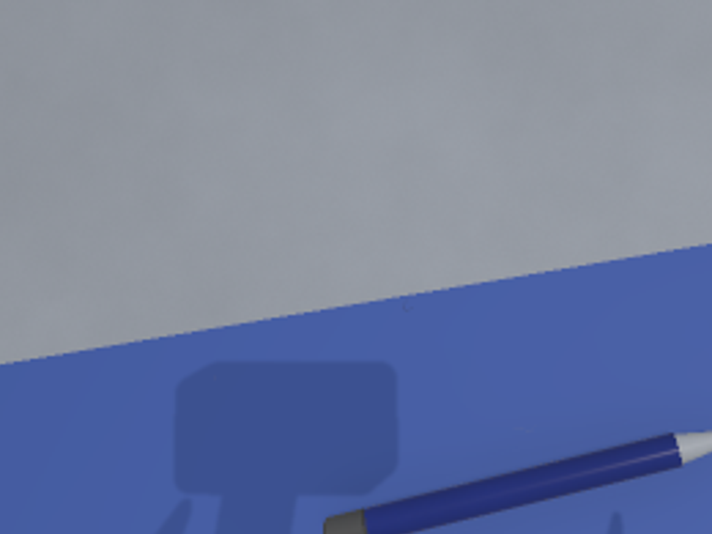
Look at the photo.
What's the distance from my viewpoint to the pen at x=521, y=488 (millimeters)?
253 millimeters.

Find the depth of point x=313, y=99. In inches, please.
11.9 inches.

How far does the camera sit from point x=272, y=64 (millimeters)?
307 millimeters.

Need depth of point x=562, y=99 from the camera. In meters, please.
0.283 meters.

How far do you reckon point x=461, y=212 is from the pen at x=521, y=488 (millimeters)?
79 millimeters.

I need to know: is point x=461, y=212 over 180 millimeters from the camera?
Yep.

